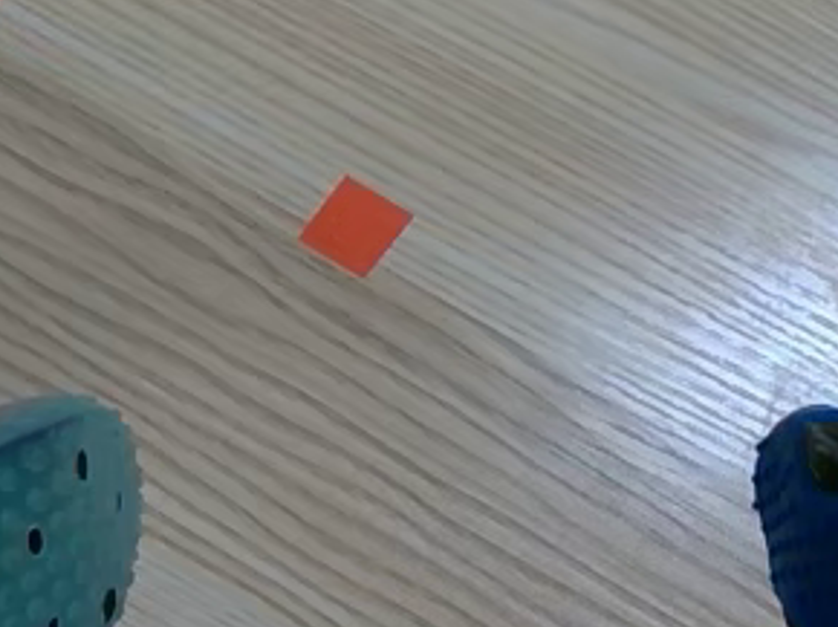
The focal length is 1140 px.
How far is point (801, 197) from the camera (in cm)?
28.9
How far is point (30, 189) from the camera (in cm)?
26.6
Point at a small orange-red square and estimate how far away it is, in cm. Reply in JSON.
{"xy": [356, 221], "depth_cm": 27.5}
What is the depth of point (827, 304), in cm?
28.0
